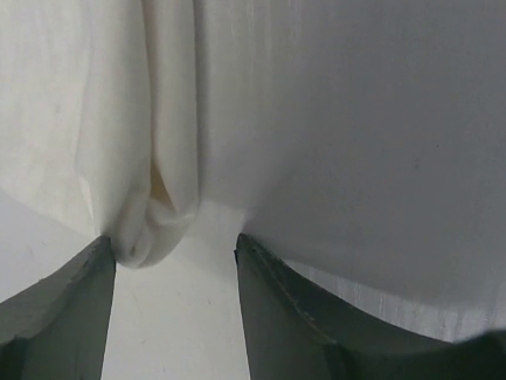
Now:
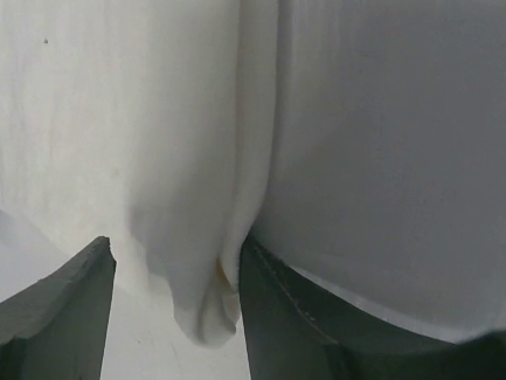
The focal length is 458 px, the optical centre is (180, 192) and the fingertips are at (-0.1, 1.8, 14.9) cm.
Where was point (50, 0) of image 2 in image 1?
out of view
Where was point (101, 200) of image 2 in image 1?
[45, 139]
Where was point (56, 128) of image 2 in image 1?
out of view
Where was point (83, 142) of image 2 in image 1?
[23, 82]
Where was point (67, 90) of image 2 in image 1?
[4, 32]
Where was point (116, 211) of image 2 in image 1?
[60, 147]
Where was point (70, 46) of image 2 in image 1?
out of view
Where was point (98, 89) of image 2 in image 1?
[32, 25]
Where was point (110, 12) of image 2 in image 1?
out of view
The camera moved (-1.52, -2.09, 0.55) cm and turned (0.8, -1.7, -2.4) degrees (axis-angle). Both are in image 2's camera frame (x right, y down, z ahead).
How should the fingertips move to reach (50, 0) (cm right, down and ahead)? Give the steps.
Match in image 1: out of view, so can't triangulate
Estimated depth ≈ 15.0 cm
Right of the camera = (x − centre x) × depth / focal length = (50 − 180) × 15.0 / 458 = -4.3 cm
Down from the camera = (y − centre y) × depth / focal length = (0 − 192) × 15.0 / 458 = -6.3 cm
Offset = (right, down, depth) − fingertips = (-4.3, -6.3, 15.0) − (-0.1, 1.8, 14.9) = (-4.2, -8.1, 0.1) cm
Between the fingers? no
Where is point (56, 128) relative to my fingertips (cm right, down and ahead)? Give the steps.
Match in image 1: out of view, so can't triangulate
Estimated depth ≈ 17.5 cm
Right of the camera = (x − centre x) × depth / focal length = (56 − 180) × 17.5 / 458 = -4.7 cm
Down from the camera = (y − centre y) × depth / focal length = (128 − 192) × 17.5 / 458 = -2.4 cm
Offset = (right, down, depth) − fingertips = (-4.7, -2.4, 17.5) − (-0.1, 1.8, 14.9) = (-4.6, -4.2, 2.6) cm
Between the fingers? no
